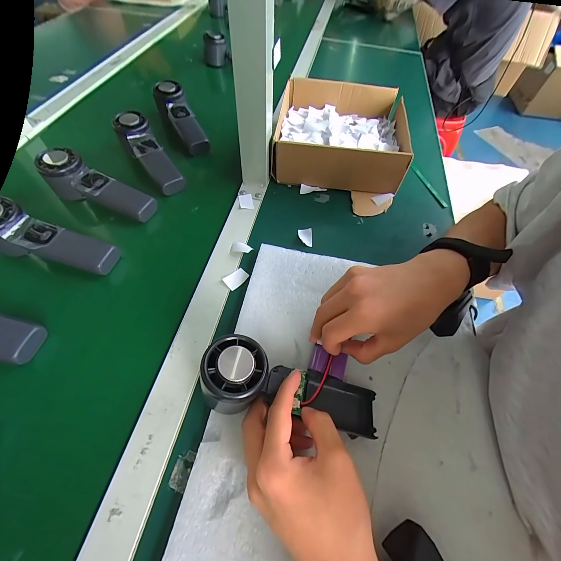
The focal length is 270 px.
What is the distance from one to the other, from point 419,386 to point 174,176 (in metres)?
0.427

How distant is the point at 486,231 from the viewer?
0.999ft

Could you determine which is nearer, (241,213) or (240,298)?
(240,298)

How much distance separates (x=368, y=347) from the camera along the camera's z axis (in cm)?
24.1

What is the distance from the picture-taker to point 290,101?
50.9cm

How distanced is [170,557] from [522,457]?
29.2 centimetres

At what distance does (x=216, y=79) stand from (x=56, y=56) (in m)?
1.494

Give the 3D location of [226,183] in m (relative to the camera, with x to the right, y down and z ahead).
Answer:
(-0.090, -0.162, 0.450)

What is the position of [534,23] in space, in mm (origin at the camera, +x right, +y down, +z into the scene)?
(1031, -1046, 1098)

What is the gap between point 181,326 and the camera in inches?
11.99

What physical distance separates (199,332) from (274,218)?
20.0 centimetres

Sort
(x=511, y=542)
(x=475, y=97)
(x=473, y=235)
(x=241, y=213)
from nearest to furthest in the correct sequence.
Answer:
(x=511, y=542), (x=473, y=235), (x=241, y=213), (x=475, y=97)

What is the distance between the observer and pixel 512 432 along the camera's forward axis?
0.233m

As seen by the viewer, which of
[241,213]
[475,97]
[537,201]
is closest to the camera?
[537,201]

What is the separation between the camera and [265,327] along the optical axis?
30.2 centimetres

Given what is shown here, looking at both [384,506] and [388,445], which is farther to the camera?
[388,445]

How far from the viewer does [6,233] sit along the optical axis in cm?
31.7

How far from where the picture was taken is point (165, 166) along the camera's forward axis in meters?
0.423

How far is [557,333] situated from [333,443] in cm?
19.1

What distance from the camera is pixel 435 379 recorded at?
10.96 inches

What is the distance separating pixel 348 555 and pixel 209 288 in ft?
0.875

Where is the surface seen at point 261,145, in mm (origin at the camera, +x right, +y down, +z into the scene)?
(-27, -190, 380)

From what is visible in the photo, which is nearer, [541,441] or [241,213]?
[541,441]
